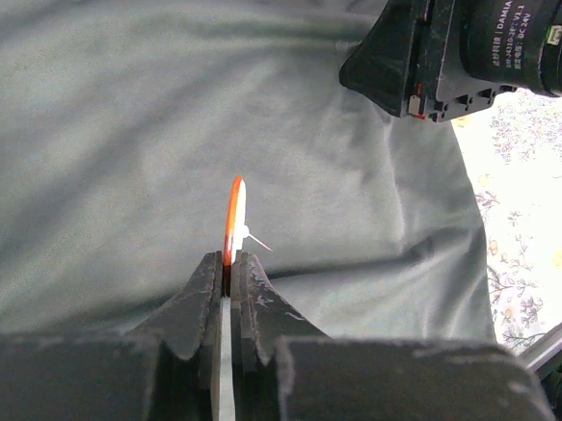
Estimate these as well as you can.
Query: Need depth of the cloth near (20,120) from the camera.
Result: 19.9 centimeters
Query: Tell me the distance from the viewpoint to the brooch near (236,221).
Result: 12.9 centimeters
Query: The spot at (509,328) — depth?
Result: 41.1 centimeters
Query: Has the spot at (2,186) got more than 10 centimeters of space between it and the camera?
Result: yep
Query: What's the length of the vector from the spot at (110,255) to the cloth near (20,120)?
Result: 8.4 centimeters
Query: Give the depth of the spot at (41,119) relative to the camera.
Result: 20.4 centimeters
